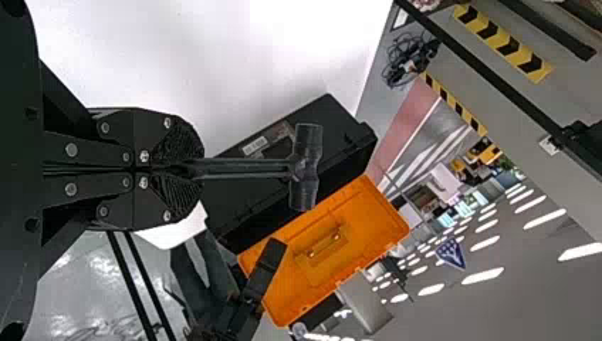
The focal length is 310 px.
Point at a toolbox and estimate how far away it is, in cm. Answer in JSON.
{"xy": [340, 237], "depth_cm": 71.9}
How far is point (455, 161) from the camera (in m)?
9.51
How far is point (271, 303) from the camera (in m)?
0.66
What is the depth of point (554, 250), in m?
4.82
